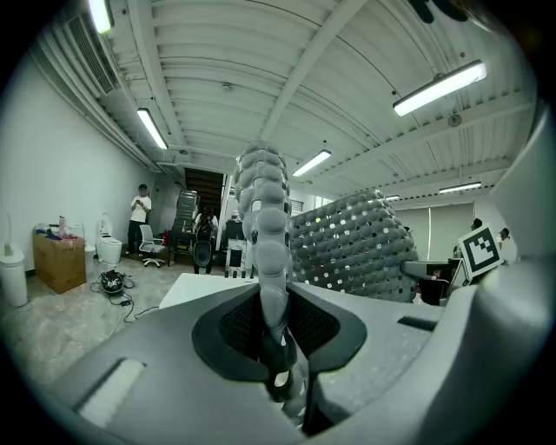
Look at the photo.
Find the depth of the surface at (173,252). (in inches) 103 inches
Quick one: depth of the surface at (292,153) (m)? 2.61 meters
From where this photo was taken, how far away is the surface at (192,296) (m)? 0.83 meters
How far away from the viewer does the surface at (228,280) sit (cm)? 129 centimeters
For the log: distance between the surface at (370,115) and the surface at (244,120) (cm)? 187 centimeters
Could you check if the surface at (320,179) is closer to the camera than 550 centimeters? yes
